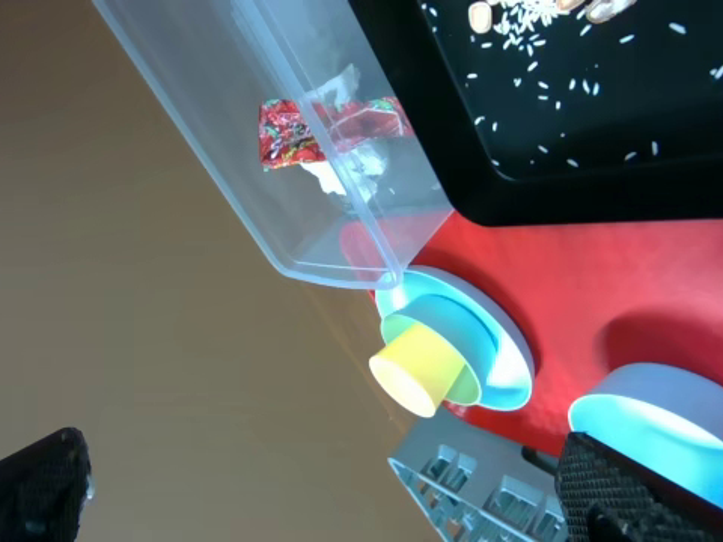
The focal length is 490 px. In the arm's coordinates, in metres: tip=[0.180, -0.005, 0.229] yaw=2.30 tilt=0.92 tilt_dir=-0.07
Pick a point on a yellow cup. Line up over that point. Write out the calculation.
Yellow cup: pixel (419, 363)
Going straight down, the gripper lands: above the image
Error right in the image ≈ -0.032 m
Error up in the image ≈ -0.315 m
Image right, in the arm's axes = (cos(yaw), sin(yaw)) = (cos(2.30), sin(2.30)) = (-0.666, 0.746)
Image up, in the arm's axes = (-sin(yaw), cos(yaw)) = (-0.746, -0.666)
Move = error right × image right + error up × image up = -0.032 × (-0.666, 0.746) + (-0.315) × (-0.746, -0.666) = (0.256, 0.186) m
New position = tip + move = (0.180, -0.005) + (0.256, 0.186) = (0.436, 0.181) m
Length of the move = √(0.256² + 0.186²) = 0.316 m
Lined up already (within 0.02 m)? 0.316 ≥ 0.02, so no
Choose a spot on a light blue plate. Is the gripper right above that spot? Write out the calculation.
Light blue plate: pixel (509, 381)
Going straight down, the gripper lands: above the image
Error right in the image ≈ 0.038 m
Error up in the image ≈ -0.356 m
Image right, in the arm's axes = (cos(yaw), sin(yaw)) = (cos(2.30), sin(2.30)) = (-0.666, 0.746)
Image up, in the arm's axes = (-sin(yaw), cos(yaw)) = (-0.746, -0.666)
Move = error right × image right + error up × image up = 0.038 × (-0.666, 0.746) + (-0.356) × (-0.746, -0.666) = (0.240, 0.265) m
New position = tip + move = (0.180, -0.005) + (0.240, 0.265) = (0.420, 0.260) m
Length of the move = √(0.240² + 0.265²) = 0.358 m
Lined up (within 0.02 m)? 0.358 ≥ 0.02, so no
